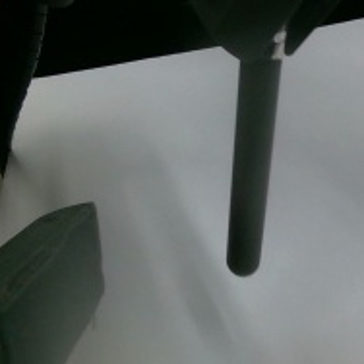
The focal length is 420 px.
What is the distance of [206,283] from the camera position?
0.694ft

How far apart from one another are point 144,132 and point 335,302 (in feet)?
0.71

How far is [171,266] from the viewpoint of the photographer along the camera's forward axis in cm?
22.5

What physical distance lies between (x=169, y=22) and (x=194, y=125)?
0.52 meters

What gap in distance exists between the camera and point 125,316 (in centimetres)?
20.5

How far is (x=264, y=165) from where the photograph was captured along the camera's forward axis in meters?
0.12

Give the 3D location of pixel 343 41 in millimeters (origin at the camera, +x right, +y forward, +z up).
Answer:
(178, 445, 156)

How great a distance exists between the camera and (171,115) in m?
0.37

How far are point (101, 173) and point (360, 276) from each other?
0.636 ft

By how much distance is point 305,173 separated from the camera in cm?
26.8

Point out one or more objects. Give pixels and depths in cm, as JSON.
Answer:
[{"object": "dark handle", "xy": [254, 155], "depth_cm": 12.2}]

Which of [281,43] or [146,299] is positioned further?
[146,299]

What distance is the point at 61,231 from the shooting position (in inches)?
3.20

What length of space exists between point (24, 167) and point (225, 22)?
26.8cm

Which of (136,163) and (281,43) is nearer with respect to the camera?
(281,43)

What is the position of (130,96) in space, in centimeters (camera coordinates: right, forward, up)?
(-4.7, 41.6, 8.2)

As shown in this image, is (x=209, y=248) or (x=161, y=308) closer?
(x=161, y=308)

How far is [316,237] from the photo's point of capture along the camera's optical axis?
0.22 m
